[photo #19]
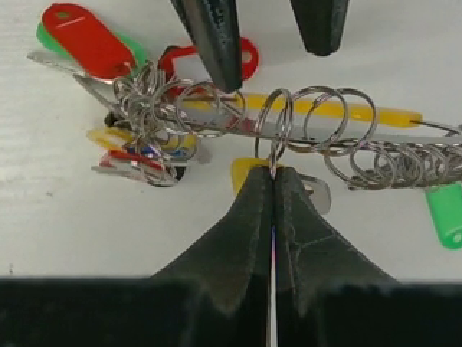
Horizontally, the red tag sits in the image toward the left.
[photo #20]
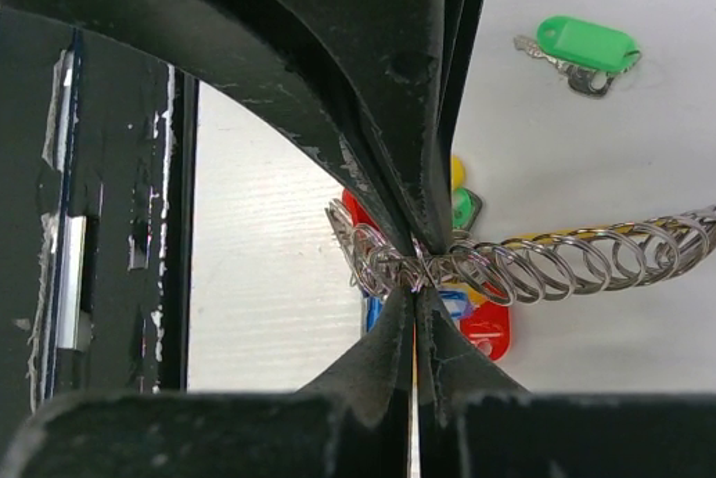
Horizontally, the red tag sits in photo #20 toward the right.
